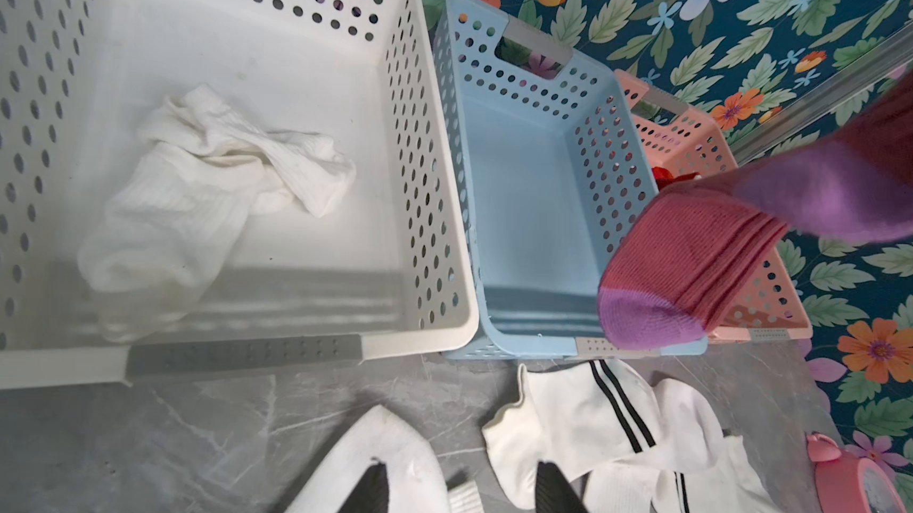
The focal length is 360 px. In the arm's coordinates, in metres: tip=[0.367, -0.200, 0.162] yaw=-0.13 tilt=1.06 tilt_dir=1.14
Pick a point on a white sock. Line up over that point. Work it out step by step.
White sock: at (380, 439)
Spot straight below the gripper: (350, 488)
Offset right in the image ≈ 0.009 m
Offset up in the image ≈ 0.022 m
Image right, in the arm's axes = (cos(yaw), sin(yaw)) = (cos(-0.13), sin(-0.13)) = (0.992, -0.130)
Image up, in the arm's axes = (-sin(yaw), cos(yaw)) = (0.130, 0.992)
Move = offset right * image right + offset up * image up = 0.009 * (0.992, -0.130) + 0.022 * (0.130, 0.992) = (0.012, 0.021) m
New position = tip + move = (0.367, -0.200) + (0.012, 0.021) = (0.379, -0.179) m
Distance to move = sqrt(0.012^2 + 0.021^2) = 0.024 m
Lined up already (within 0.02 m)? 0.024 >= 0.02, so no
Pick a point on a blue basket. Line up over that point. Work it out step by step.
Blue basket: at (554, 176)
Spot straight below the gripper: (350, 488)
Offset right in the image ≈ 0.179 m
Offset up in the image ≈ 0.296 m
Image right, in the arm's axes = (cos(yaw), sin(yaw)) = (cos(-0.13), sin(-0.13)) = (0.992, -0.130)
Image up, in the arm's axes = (-sin(yaw), cos(yaw)) = (0.130, 0.992)
Move = offset right * image right + offset up * image up = 0.179 * (0.992, -0.130) + 0.296 * (0.130, 0.992) = (0.216, 0.270) m
New position = tip + move = (0.367, -0.200) + (0.216, 0.270) = (0.583, 0.070) m
Distance to move = sqrt(0.216^2 + 0.270^2) = 0.346 m
Lined up already (within 0.02 m)? 0.346 >= 0.02, so no
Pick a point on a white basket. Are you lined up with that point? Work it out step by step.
White basket: at (100, 34)
Spot straight below the gripper: (350, 488)
Offset right in the image ≈ -0.199 m
Offset up in the image ≈ 0.237 m
Image right, in the arm's axes = (cos(yaw), sin(yaw)) = (cos(-0.13), sin(-0.13)) = (0.992, -0.130)
Image up, in the arm's axes = (-sin(yaw), cos(yaw)) = (0.130, 0.992)
Move = offset right * image right + offset up * image up = -0.199 * (0.992, -0.130) + 0.237 * (0.130, 0.992) = (-0.167, 0.261) m
New position = tip + move = (0.367, -0.200) + (-0.167, 0.261) = (0.200, 0.061) m
Distance to move = sqrt((-0.167)^2 + 0.261^2) = 0.310 m
Lined up (within 0.02 m)? 0.310 >= 0.02, so no
